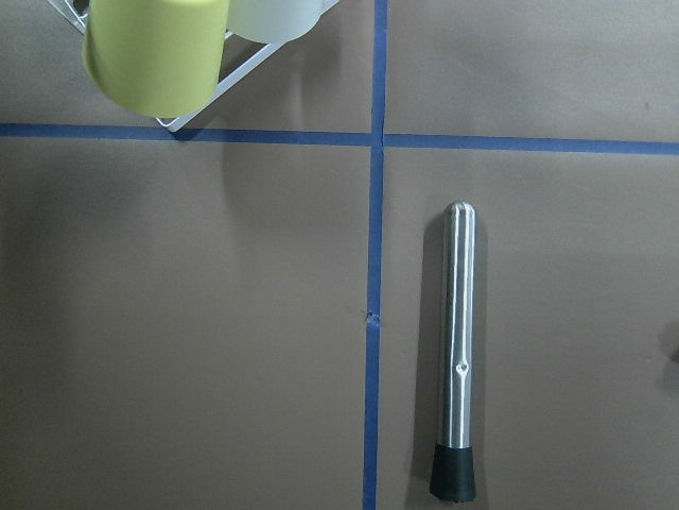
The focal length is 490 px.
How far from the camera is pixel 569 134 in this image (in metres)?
0.373

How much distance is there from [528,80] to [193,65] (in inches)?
9.91

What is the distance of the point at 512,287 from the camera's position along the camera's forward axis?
1.207 ft

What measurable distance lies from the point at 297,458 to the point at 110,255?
0.202 metres

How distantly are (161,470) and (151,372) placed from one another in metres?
0.071

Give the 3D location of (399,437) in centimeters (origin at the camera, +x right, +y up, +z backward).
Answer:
(4.4, -13.1, -36.2)

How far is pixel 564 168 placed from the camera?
0.372 m

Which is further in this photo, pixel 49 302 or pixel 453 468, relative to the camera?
pixel 49 302

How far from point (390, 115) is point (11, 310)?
31.6 cm

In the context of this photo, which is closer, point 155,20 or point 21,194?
point 155,20

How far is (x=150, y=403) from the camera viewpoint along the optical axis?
36.0 cm

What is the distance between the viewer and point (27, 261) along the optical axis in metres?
0.363

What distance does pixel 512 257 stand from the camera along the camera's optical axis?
1.210 feet

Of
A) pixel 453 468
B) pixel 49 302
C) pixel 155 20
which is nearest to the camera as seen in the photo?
pixel 155 20

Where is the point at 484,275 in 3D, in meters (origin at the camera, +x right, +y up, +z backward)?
(0.107, -0.013, -0.368)

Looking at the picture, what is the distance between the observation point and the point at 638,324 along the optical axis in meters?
0.368

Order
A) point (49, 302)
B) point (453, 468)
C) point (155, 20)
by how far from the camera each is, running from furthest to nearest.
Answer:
1. point (49, 302)
2. point (453, 468)
3. point (155, 20)

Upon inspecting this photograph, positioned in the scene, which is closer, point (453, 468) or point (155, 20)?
point (155, 20)

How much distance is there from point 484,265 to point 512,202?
52 mm

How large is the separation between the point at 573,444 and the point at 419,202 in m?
0.212

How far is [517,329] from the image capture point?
0.366 m

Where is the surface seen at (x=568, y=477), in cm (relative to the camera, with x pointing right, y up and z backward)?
(16.8, -16.2, -36.2)

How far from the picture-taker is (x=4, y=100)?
1.208 ft
